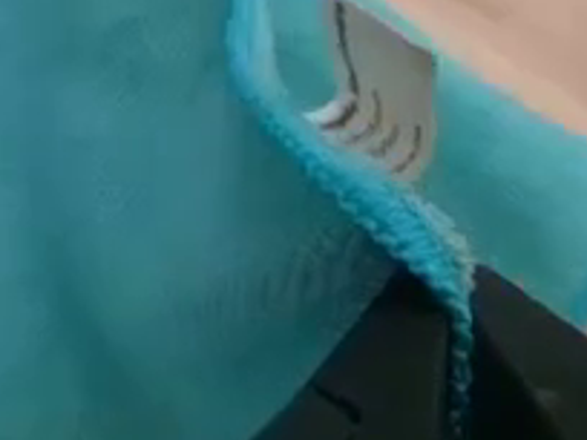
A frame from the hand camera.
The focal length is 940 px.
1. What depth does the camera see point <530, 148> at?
Its depth is about 182 millimeters.
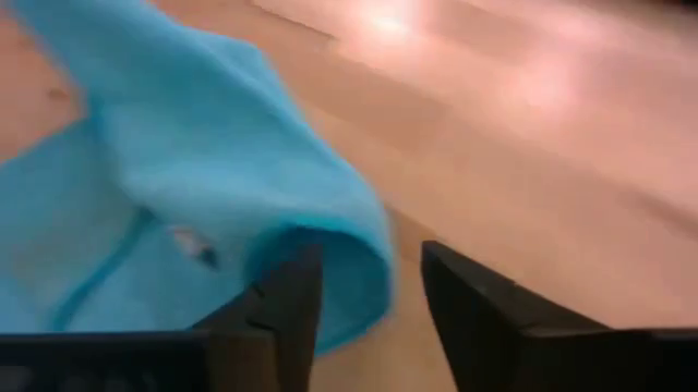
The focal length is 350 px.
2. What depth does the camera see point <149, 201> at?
Its depth is about 167 millimeters.
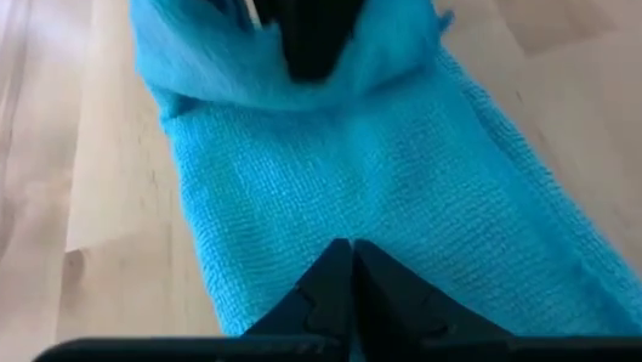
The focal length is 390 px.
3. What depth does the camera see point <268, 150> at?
Its depth is about 127 millimeters.
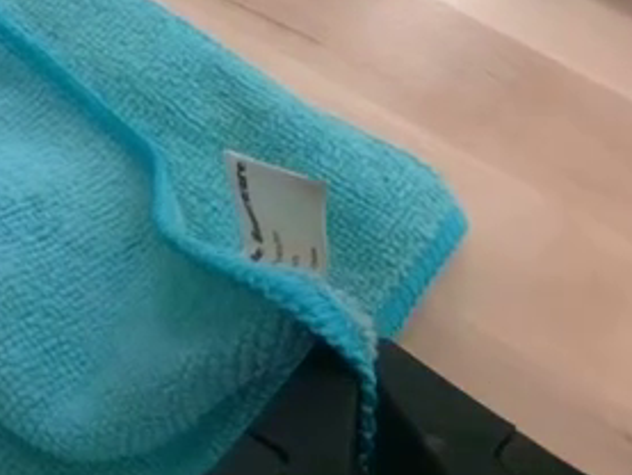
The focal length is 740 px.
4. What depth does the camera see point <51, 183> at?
Its depth is about 159 millimeters.
